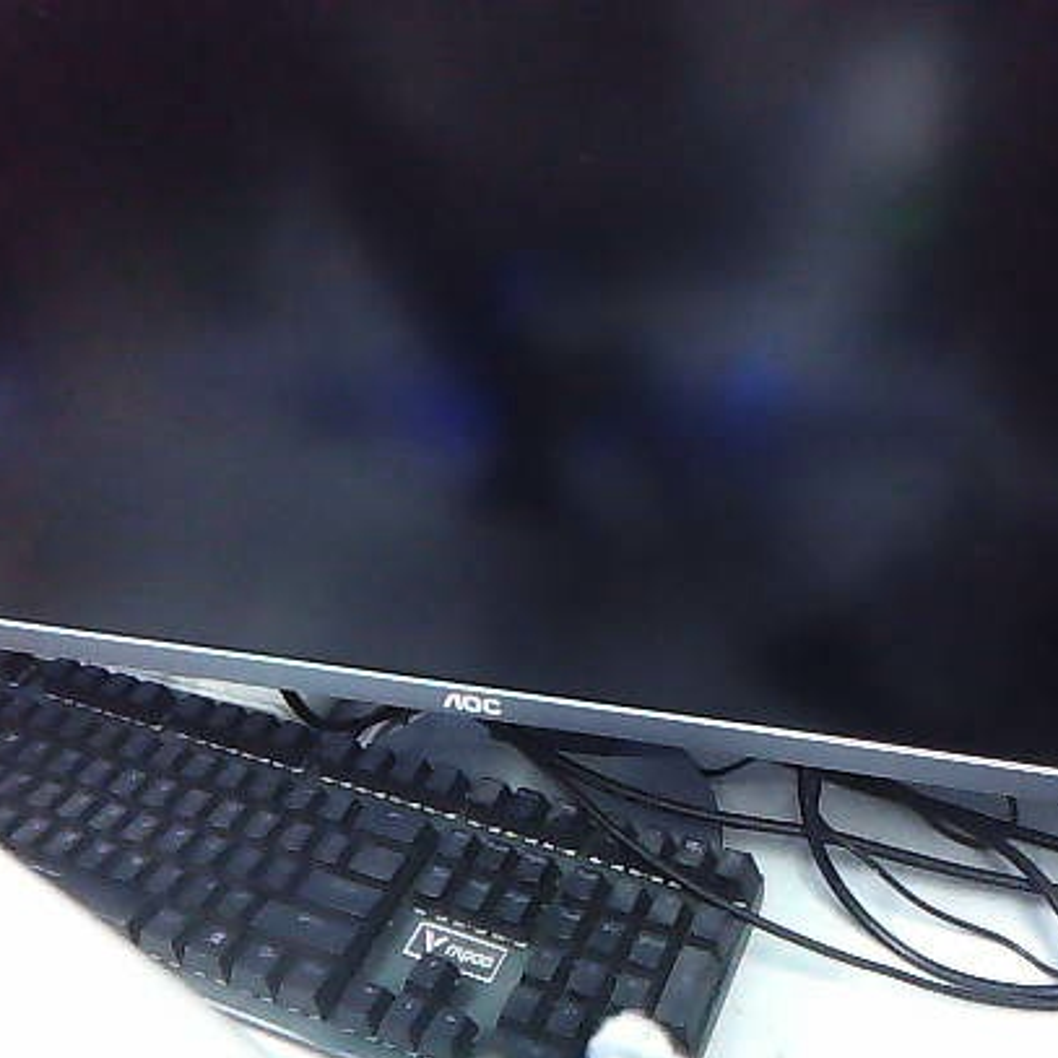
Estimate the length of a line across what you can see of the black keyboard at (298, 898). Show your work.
Actual size ~ 13.5 cm
Endpoints: (249, 1021), (360, 746)
Size in pixels = sqrt((360 - 249)**2 + (1021 - 746)**2) = 297 px
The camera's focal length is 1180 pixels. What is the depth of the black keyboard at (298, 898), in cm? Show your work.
Distance = focal length * actual size / size in pixels = 1180 * 13.5 / 297 = 53.6 cm
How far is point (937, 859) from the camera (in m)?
0.57
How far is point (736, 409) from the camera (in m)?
0.38
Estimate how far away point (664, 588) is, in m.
0.42
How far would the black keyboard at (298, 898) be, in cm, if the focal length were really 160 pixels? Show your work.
Distance = focal length * actual size / size in pixels = 160 * 13.5 / 297 = 7.3 cm
